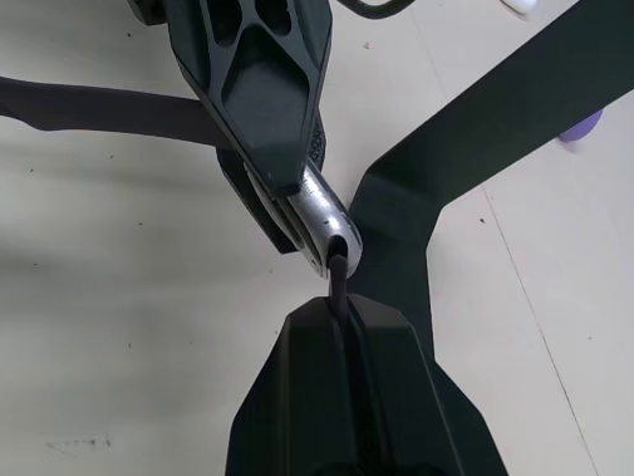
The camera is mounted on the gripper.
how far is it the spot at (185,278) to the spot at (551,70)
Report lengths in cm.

Roughly 15.0 cm

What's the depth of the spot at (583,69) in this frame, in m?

Roughly 0.176 m

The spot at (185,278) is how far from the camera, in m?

Roughly 0.183 m

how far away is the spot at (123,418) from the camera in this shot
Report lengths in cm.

Roughly 15.1 cm

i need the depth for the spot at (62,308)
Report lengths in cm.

Roughly 15.5 cm

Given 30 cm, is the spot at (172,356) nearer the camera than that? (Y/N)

Y

